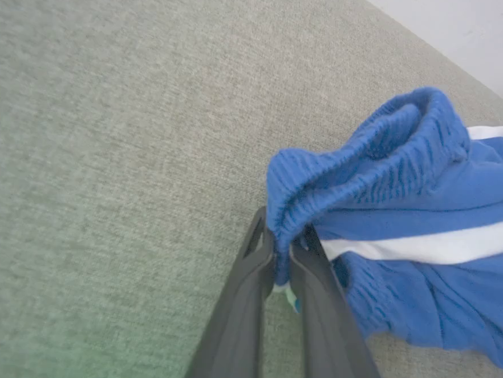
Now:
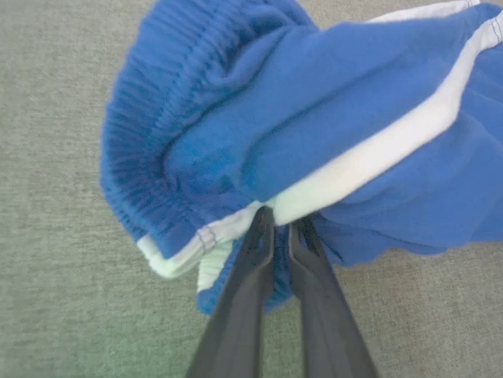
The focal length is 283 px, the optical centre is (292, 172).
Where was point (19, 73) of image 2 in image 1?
[195, 82]
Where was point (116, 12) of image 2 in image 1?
[281, 56]
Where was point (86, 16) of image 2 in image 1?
[257, 49]
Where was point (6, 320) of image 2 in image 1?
[130, 334]
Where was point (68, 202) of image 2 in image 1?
[217, 228]
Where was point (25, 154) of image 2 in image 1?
[188, 164]
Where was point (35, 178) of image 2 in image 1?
[192, 192]
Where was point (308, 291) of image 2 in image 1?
on the gripper
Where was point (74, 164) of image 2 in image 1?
[229, 191]
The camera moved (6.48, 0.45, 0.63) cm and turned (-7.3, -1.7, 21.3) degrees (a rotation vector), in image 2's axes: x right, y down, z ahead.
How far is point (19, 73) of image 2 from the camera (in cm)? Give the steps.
Match in image 1: (195, 82)
Lens distortion: too large to triangulate
Depth ≈ 11.9 cm
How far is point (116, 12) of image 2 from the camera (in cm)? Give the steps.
Match in image 1: (281, 56)
Lens distortion: small
Without the rotation = (281, 56) rotated by (7.3, 1.7, -21.3) degrees = (238, 24)
Parallax in x = 238 − 116 = 122 px
Pixels from centre = 238 − 292 = -54 px
Depth = (focal length × move right − pixels from centre × move ahead) ÷ parallax = (283 × 6.48 − (-54) × 0.63) ÷ 122 = (1833.84 − (-34.02)) ÷ 122 = 1867.86 ÷ 122 = 15.3 cm
